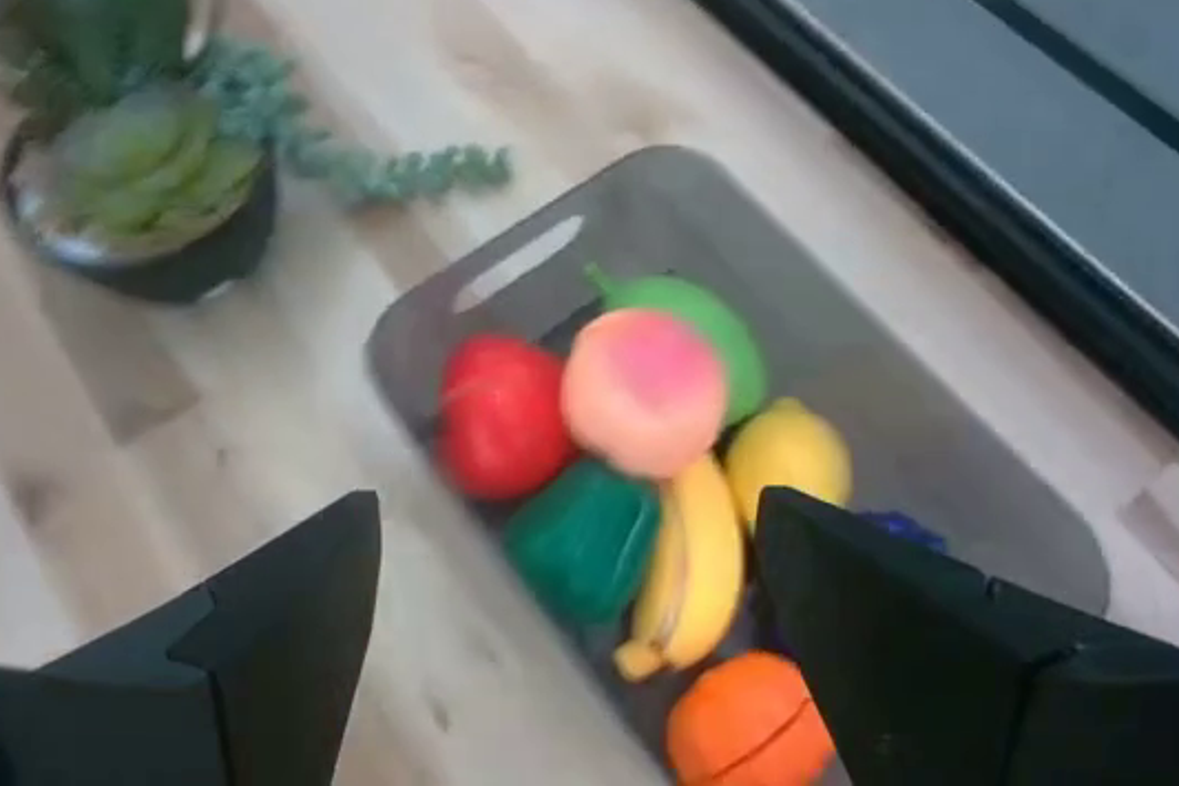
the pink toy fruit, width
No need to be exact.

Roughly 51 mm.

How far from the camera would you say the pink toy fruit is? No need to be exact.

Approximately 218 mm.

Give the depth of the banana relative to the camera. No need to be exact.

About 238 mm from the camera.

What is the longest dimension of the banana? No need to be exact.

Estimated 69 mm.

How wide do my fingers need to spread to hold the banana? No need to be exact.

Approximately 32 mm.

